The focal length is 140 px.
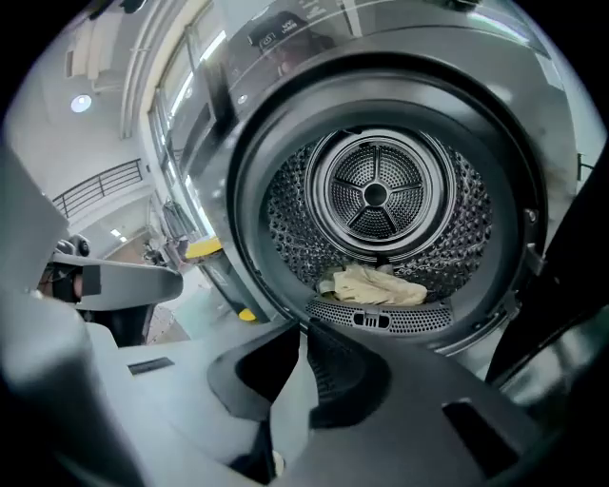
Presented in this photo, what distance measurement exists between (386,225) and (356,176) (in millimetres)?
236

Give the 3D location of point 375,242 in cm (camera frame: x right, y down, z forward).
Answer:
(32.2, -3.2, 59.9)

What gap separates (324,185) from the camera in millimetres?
561

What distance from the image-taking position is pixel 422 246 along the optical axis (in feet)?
1.512

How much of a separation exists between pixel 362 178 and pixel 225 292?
93.7cm

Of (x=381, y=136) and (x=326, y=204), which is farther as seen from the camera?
(x=326, y=204)

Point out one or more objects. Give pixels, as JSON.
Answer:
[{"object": "perforated steel drum", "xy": [285, 228]}]

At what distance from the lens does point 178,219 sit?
91.81 inches

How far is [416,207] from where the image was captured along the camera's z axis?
44.9 centimetres

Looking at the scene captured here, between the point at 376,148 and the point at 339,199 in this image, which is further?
the point at 339,199

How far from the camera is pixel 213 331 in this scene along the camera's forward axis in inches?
31.91

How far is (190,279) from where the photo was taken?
1.932 meters

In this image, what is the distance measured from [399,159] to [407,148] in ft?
0.155

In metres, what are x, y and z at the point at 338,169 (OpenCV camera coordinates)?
(0.140, -0.315, 0.518)

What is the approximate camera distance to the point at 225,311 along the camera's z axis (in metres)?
0.982

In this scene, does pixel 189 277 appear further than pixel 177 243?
No

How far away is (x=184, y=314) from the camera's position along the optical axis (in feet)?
3.588

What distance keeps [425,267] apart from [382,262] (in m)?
0.179
